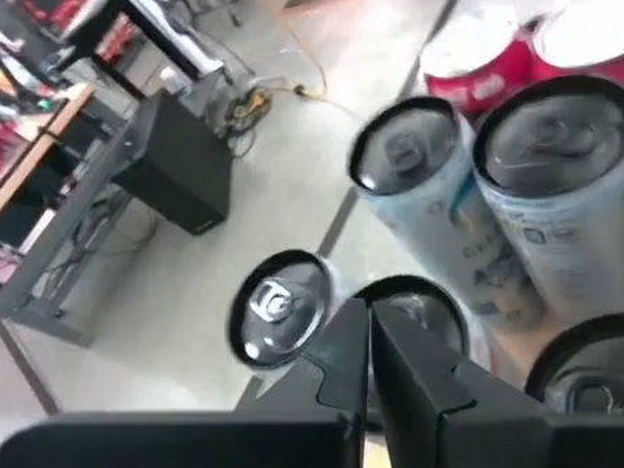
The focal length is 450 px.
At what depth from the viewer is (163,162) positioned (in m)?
2.120

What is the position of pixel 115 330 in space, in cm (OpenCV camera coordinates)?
(-107.6, 52.8, 247.9)

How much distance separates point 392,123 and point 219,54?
3.587 m

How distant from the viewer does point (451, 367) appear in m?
0.069

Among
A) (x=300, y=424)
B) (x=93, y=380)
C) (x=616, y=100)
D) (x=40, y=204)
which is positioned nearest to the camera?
(x=300, y=424)

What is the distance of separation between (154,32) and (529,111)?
10.846 ft

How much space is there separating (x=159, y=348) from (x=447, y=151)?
221.2 centimetres

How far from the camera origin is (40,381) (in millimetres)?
2674

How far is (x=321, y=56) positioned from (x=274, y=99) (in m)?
0.381

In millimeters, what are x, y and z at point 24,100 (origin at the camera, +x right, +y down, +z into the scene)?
(-1574, -731, 2500)

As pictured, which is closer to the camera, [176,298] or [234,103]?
[176,298]

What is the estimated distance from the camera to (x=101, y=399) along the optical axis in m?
2.225

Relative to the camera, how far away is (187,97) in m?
3.117

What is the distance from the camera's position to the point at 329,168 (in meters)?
2.102

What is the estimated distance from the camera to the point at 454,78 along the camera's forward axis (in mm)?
247

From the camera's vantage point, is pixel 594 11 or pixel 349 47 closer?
pixel 594 11

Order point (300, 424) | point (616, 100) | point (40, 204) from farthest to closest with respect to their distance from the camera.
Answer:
point (40, 204)
point (616, 100)
point (300, 424)

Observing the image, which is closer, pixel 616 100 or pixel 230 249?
pixel 616 100

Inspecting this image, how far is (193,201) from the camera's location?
2258 millimetres

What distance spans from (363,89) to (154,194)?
116.0 centimetres

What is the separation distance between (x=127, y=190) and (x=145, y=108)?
1.535 ft

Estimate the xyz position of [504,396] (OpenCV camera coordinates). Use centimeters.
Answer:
(2.6, 2.2, 6.0)

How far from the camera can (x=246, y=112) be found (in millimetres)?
2834
